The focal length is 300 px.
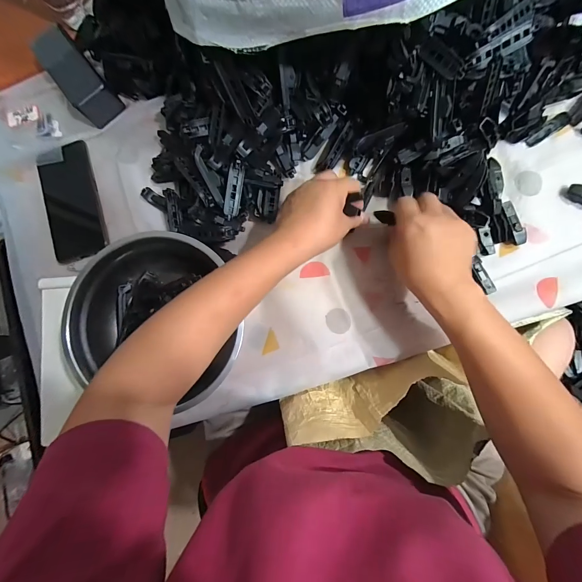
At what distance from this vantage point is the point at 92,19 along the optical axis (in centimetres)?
44.1

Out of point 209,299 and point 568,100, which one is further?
point 568,100

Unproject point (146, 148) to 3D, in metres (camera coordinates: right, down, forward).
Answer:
(-0.205, -0.202, 0.422)

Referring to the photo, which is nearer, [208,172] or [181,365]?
[181,365]

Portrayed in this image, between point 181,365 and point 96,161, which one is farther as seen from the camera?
point 96,161

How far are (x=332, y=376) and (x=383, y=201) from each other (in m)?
0.232

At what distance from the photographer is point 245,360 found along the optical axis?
0.378m

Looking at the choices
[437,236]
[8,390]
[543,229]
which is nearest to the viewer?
[437,236]

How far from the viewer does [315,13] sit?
0.237 meters

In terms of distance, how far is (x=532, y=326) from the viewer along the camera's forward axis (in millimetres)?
419

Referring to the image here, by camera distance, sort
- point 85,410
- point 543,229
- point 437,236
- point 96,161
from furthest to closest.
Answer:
point 96,161
point 543,229
point 437,236
point 85,410

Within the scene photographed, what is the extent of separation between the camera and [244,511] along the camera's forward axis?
0.212 metres

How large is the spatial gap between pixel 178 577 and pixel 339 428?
196mm

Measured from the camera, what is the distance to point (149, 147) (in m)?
0.422

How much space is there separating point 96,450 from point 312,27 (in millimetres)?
356

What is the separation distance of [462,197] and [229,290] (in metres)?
0.290

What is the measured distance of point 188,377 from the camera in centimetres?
25.1

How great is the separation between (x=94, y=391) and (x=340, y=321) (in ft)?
0.854

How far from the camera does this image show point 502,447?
0.275 metres

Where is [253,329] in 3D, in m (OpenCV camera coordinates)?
(-0.048, 0.050, 0.378)

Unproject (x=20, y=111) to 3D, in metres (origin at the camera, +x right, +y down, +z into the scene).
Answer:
(-0.384, -0.255, 0.420)

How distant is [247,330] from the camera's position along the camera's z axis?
37.8cm

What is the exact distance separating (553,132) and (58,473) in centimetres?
58.6
